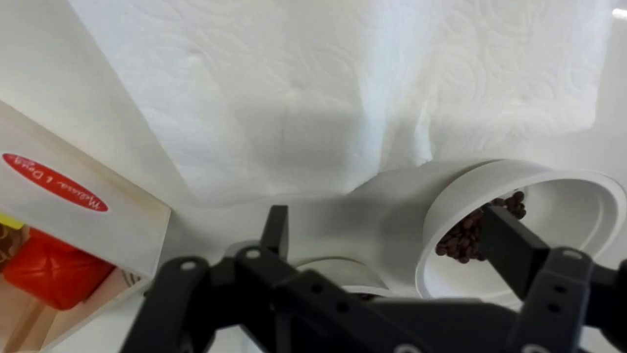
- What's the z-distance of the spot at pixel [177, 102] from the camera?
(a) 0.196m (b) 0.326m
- a
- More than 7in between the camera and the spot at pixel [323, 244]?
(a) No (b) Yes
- b
